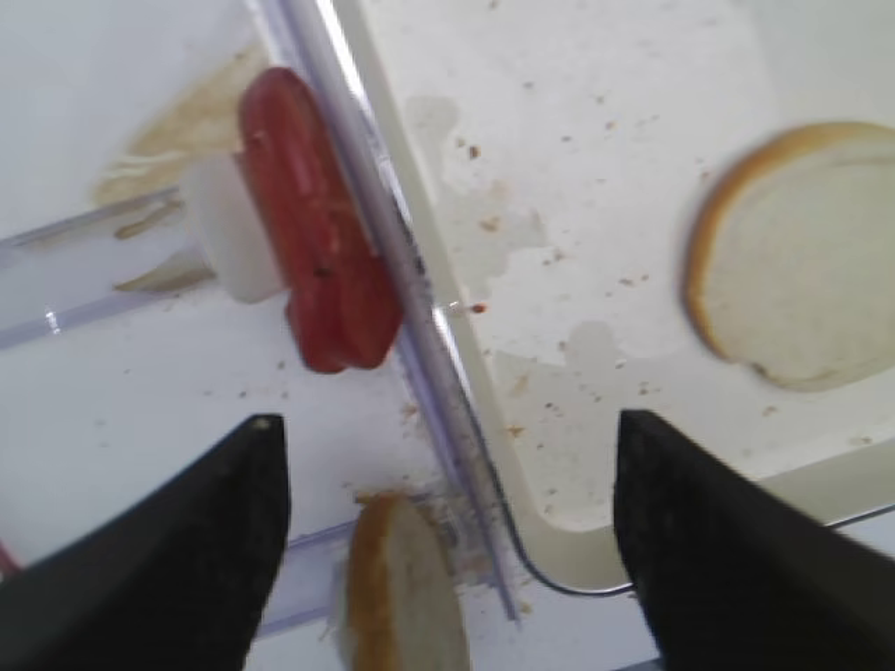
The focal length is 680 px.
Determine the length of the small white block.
Looks like 40mm.
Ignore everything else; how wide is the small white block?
About 17mm.
